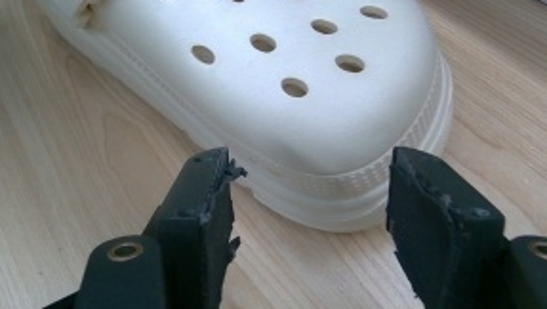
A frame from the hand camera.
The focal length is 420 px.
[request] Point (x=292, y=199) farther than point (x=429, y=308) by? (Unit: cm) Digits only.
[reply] 7.4
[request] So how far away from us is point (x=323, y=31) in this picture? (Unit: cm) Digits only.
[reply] 14.3
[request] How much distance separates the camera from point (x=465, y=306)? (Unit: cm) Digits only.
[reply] 7.4
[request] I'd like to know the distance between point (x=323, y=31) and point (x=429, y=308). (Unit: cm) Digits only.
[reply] 9.7
